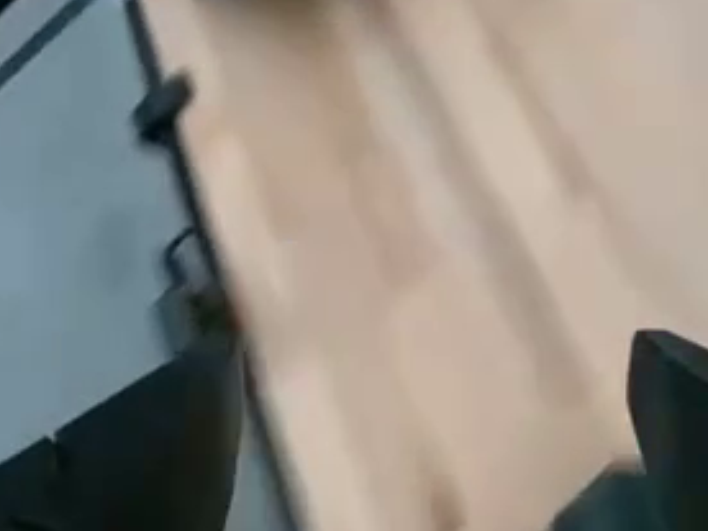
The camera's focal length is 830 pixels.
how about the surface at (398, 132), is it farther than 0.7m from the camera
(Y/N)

N

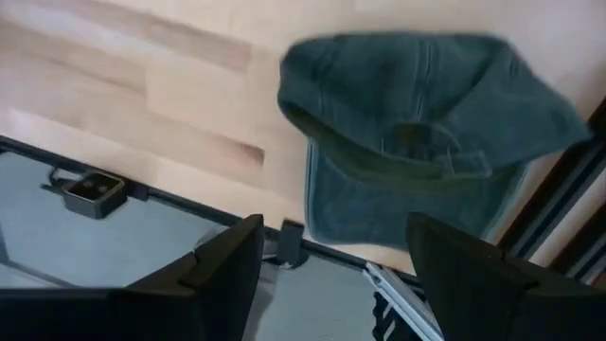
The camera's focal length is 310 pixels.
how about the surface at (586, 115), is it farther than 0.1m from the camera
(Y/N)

Y

